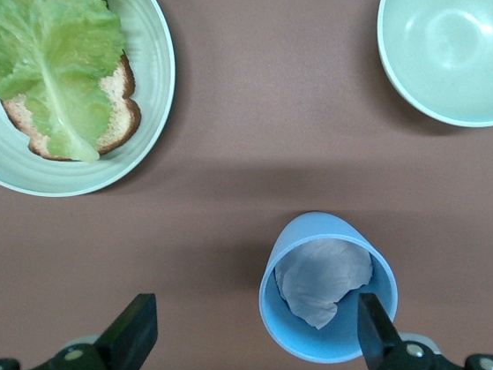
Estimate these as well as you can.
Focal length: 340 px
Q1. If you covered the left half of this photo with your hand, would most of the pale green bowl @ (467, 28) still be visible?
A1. yes

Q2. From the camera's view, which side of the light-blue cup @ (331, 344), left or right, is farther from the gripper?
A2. right

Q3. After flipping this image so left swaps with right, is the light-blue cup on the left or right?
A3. left

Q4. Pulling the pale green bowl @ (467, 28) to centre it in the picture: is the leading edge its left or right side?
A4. left

